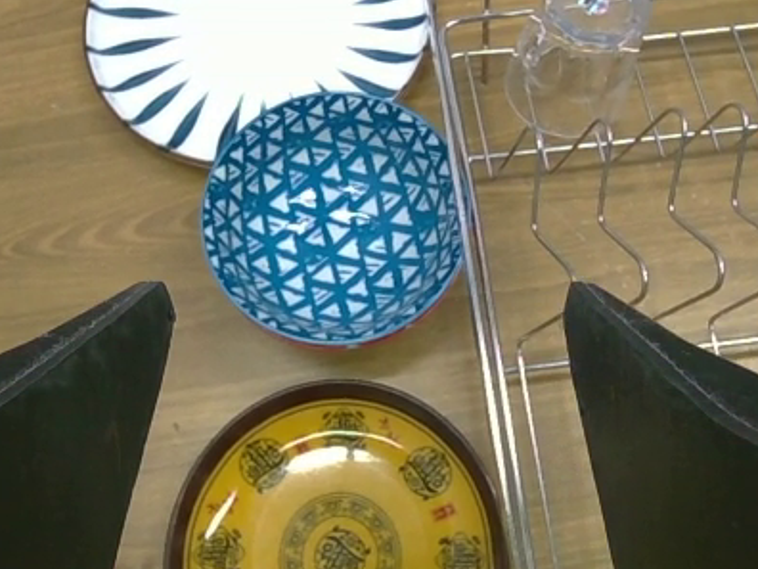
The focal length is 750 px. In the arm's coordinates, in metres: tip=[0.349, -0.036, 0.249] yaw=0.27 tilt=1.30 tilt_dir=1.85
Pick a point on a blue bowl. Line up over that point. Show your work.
Blue bowl: at (330, 223)
Going straight down, the gripper lands at: (392, 442)
Offset right in the image ~ -0.031 m
Offset up in the image ~ 0.103 m
Image right, in the arm's axes = (cos(yaw), sin(yaw)) = (cos(0.27), sin(0.27)) = (0.964, 0.267)
Image up, in the arm's axes = (-sin(yaw), cos(yaw)) = (-0.267, 0.964)
Move = offset right * image right + offset up * image up = -0.031 * (0.964, 0.267) + 0.103 * (-0.267, 0.964) = (-0.057, 0.091) m
New position = tip + move = (0.349, -0.036) + (-0.057, 0.091) = (0.292, 0.055) m
Length of the move = sqrt((-0.057)**2 + 0.091**2) = 0.107 m
Lined up already (within 0.02 m)? 0.107 >= 0.02, so no
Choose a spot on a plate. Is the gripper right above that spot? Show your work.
Plate: at (339, 535)
Going straight down, the gripper lands at: (392, 442)
Offset right in the image ~ -0.025 m
Offset up in the image ~ -0.041 m
Image right, in the arm's axes = (cos(yaw), sin(yaw)) = (cos(0.27), sin(0.27)) = (0.964, 0.267)
Image up, in the arm's axes = (-sin(yaw), cos(yaw)) = (-0.267, 0.964)
Move = offset right * image right + offset up * image up = -0.025 * (0.964, 0.267) + (-0.041) * (-0.267, 0.964) = (-0.013, -0.046) m
New position = tip + move = (0.349, -0.036) + (-0.013, -0.046) = (0.336, -0.082) m
Length of the move = sqrt((-0.013)**2 + (-0.046)**2) = 0.048 m
Lined up (within 0.02 m)? 0.048 >= 0.02, so no
